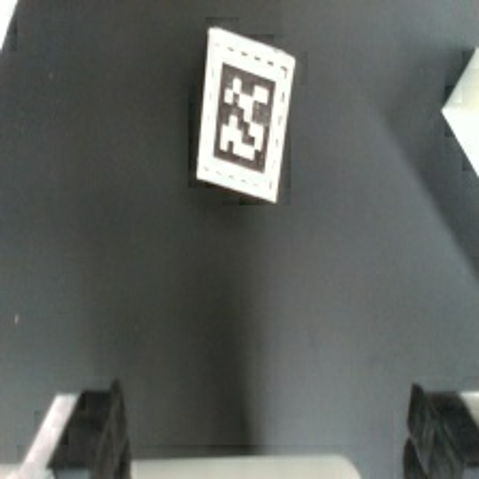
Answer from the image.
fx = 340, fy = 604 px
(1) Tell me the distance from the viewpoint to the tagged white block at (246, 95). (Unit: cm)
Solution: 12.3 centimeters
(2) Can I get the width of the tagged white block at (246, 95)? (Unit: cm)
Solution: 3.0 centimeters
